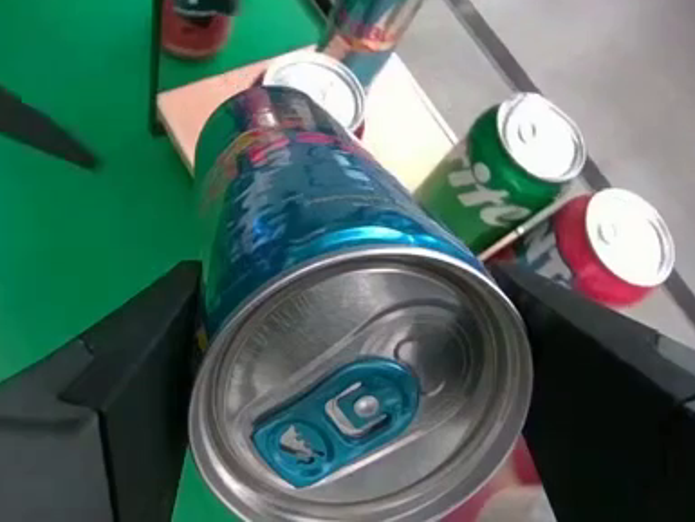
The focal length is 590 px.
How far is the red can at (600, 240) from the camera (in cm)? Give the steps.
Physical size ≈ 6.7 cm
Edges: (550, 218), (670, 271)
Size in pixels = sqrt((670 - 550)^2 + (271 - 218)^2) = 131 px
Depth = focal length * physical size / size in pixels = 590 * 6.7 / 131 = 30.2 cm
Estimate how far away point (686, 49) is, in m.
2.09
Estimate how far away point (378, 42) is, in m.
0.40
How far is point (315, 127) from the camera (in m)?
0.13
